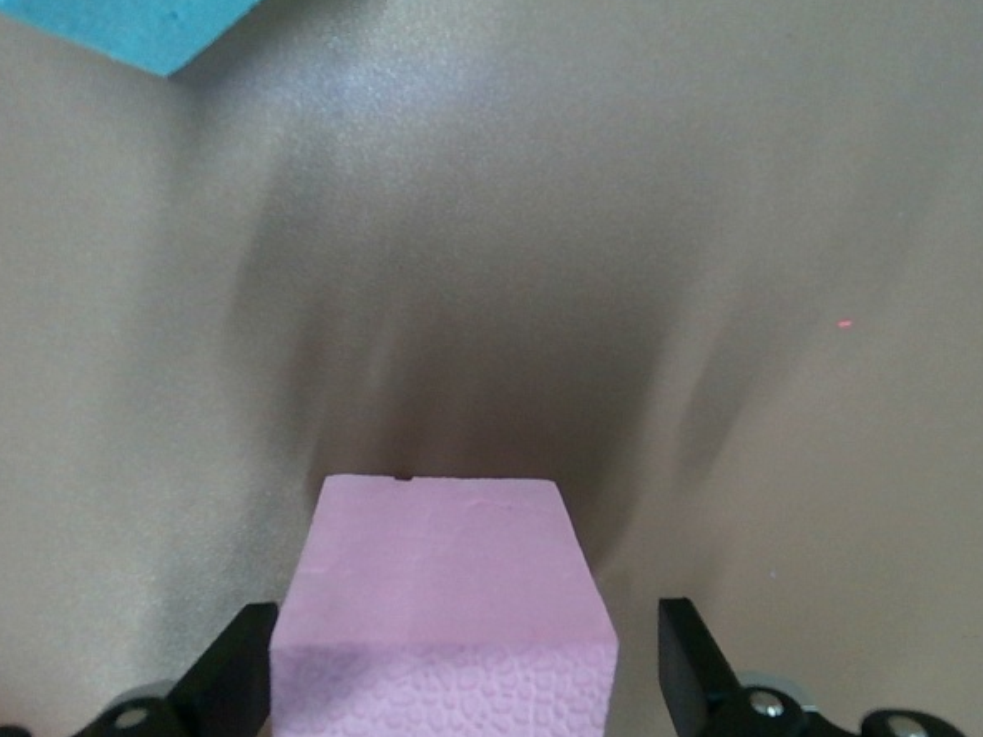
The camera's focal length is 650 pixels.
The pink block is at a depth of 10.9 cm.
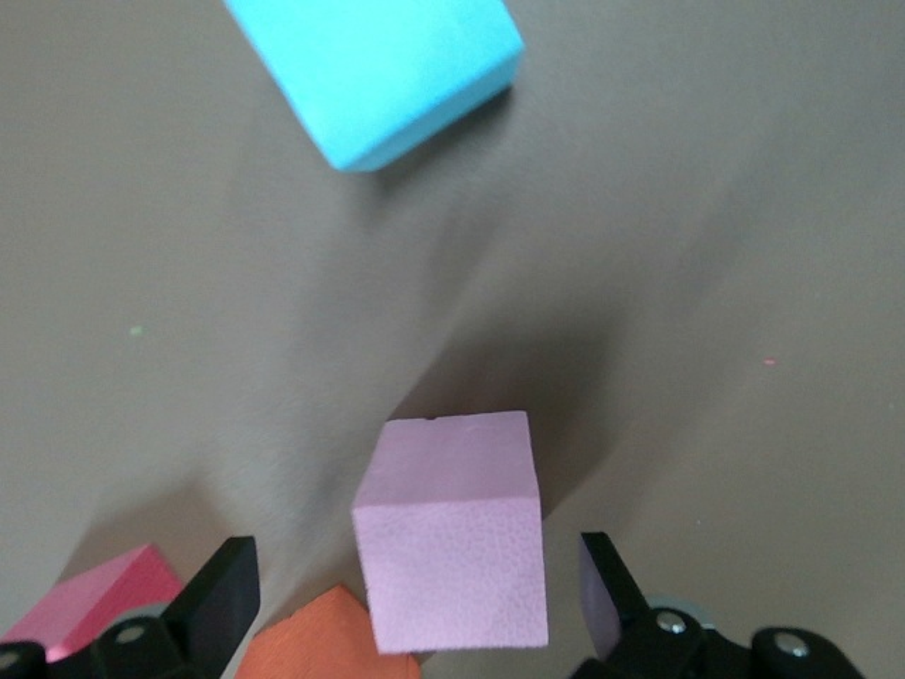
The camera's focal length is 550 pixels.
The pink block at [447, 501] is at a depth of 17.4 cm.
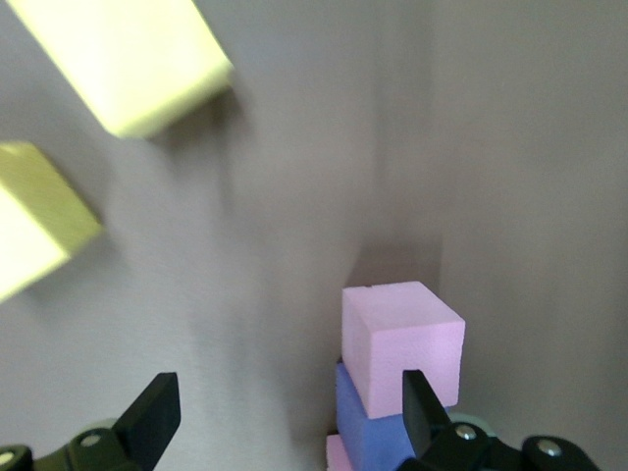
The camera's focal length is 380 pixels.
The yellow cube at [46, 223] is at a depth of 17.4 cm.
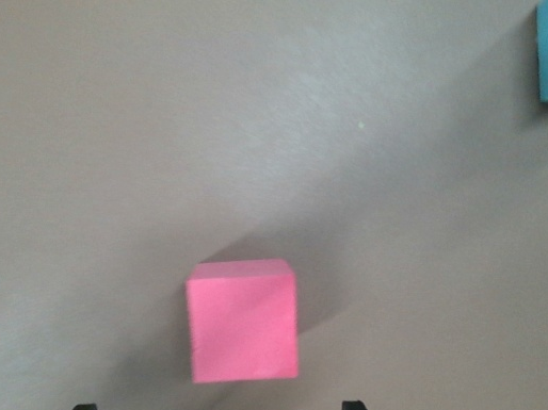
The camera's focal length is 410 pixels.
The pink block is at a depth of 22.5 cm.
